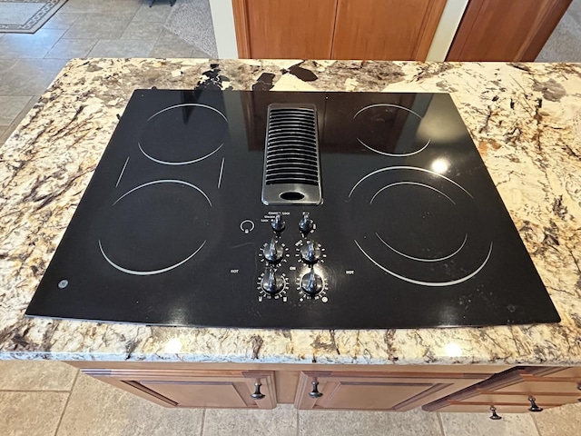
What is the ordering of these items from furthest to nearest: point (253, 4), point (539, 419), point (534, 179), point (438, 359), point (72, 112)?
point (253, 4), point (539, 419), point (72, 112), point (534, 179), point (438, 359)

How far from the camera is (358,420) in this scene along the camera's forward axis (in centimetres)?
129

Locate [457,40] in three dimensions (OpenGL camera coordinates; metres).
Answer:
(0.82, 0.87, -1.70)

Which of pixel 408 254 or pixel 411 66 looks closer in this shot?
pixel 408 254

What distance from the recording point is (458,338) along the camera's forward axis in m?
0.53

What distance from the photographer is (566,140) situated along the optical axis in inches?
32.0

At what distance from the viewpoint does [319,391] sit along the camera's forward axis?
0.84 meters

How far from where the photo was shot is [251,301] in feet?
1.80

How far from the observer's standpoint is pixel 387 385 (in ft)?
2.62

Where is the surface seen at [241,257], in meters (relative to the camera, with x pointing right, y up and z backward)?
(-0.08, -0.07, -0.60)

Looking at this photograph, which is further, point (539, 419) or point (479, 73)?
point (539, 419)

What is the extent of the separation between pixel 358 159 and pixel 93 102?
2.25 feet

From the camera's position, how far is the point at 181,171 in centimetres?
73

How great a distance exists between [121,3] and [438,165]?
3.98 m

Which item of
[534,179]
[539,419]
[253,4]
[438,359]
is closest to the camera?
[438,359]

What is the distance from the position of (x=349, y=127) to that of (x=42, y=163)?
0.68m

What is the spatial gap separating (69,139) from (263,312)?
2.03 ft

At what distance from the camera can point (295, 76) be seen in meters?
0.97

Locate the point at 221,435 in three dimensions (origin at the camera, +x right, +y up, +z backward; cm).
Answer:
(-25, -78, -125)

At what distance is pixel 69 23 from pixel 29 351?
3670 millimetres

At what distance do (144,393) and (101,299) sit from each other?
19.7 inches

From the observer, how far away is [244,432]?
126 cm

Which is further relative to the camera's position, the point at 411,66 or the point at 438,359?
the point at 411,66
